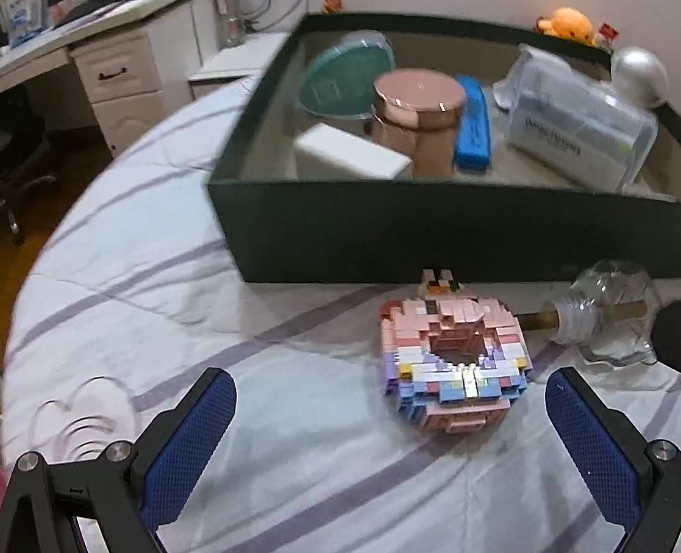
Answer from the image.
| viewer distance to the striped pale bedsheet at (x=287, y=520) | 10.2cm |
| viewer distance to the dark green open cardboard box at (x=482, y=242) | 13.4cm |
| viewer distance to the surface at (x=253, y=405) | 12.7cm |
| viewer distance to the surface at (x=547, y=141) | 18.9cm |
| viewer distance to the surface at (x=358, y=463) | 11.3cm |
